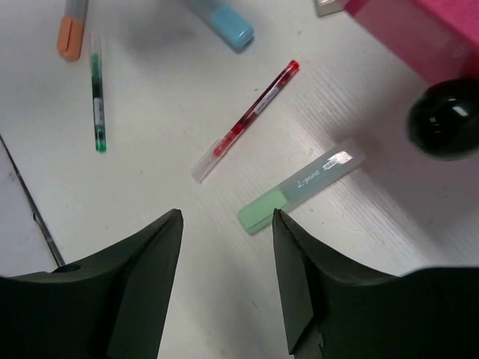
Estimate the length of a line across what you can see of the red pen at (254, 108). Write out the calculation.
True size ≈ 14.3 cm
Opposite edges: (194, 177), (296, 61)
Size in pixels = sqrt((296 - 194)^2 + (177 - 61)^2) = 154 px
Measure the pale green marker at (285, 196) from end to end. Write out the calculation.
True size ≈ 11.7 cm
Opposite edges: (243, 225), (358, 148)
Size in pixels = sqrt((358 - 243)^2 + (225 - 148)^2) = 138 px
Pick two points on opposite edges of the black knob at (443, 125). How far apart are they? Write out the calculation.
True size ≈ 2.9 cm
Opposite edges: (443, 82), (443, 158)
Size in pixels = 158 - 82 = 76 px
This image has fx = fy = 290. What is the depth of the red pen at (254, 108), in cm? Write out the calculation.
Distance from the camera = focal length * true size / size in pixels = 290 * 14.3 / 154 = 26.9 cm
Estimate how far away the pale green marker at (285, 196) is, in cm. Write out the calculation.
Distance from the camera = focal length * true size / size in pixels = 290 * 11.7 / 138 = 24.6 cm
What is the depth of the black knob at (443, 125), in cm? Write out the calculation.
Distance from the camera = focal length * true size / size in pixels = 290 * 2.9 / 76 = 11.1 cm
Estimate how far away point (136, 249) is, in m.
0.092
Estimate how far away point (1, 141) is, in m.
0.370
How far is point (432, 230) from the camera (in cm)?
22.5
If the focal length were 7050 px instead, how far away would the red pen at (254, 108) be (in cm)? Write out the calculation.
Distance from the camera = focal length * true size / size in pixels = 7050 * 14.3 / 154 = 654.6 cm
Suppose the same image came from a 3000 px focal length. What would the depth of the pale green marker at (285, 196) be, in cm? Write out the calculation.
Distance from the camera = focal length * true size / size in pixels = 3000 * 11.7 / 138 = 254.3 cm
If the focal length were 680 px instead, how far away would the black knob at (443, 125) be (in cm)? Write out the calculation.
Distance from the camera = focal length * true size / size in pixels = 680 * 2.9 / 76 = 25.9 cm
